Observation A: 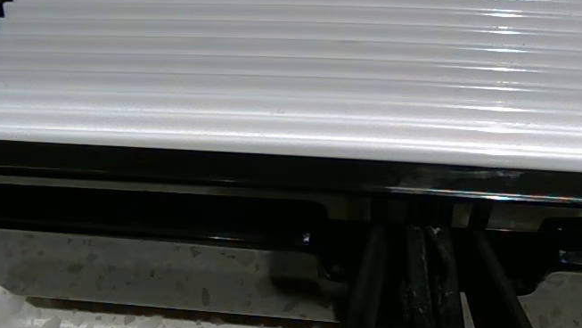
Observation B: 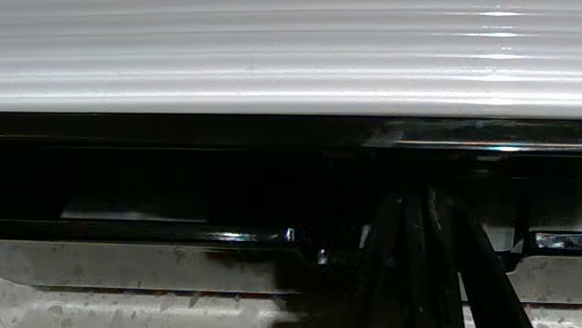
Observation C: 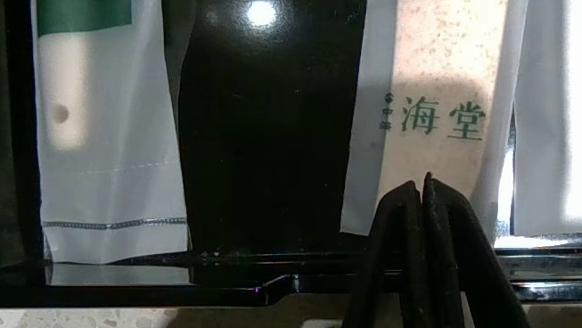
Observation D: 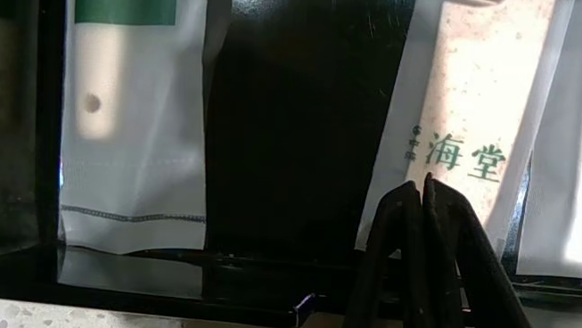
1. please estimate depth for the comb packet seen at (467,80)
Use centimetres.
Depth: 14.9 centimetres.
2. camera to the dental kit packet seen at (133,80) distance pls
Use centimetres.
About 16.5 centimetres from the camera.
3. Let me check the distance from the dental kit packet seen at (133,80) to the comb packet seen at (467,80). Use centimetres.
My estimate is 8.8 centimetres.
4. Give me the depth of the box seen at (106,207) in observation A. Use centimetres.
About 11.8 centimetres from the camera.
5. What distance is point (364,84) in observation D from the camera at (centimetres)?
Looks like 16.0 centimetres.
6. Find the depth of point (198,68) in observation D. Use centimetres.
16.6 centimetres from the camera.
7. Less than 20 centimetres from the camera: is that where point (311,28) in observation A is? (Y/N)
Y
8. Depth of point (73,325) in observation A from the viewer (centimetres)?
Maybe 16.4 centimetres.
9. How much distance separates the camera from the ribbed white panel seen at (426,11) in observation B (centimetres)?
11.2 centimetres from the camera.
